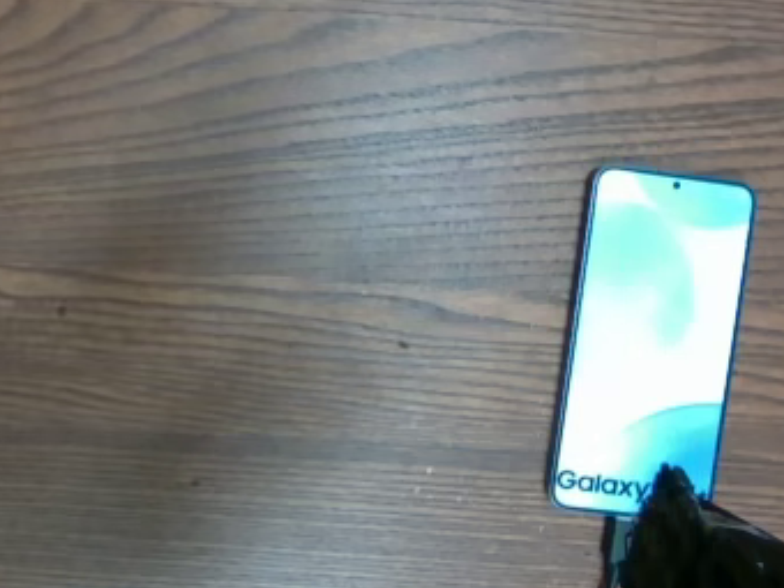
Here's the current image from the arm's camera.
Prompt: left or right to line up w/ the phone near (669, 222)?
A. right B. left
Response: A

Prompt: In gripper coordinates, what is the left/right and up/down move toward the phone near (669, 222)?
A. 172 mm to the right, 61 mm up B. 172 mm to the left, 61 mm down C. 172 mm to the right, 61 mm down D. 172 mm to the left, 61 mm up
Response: C

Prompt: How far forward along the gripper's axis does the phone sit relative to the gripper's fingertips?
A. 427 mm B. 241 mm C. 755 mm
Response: B

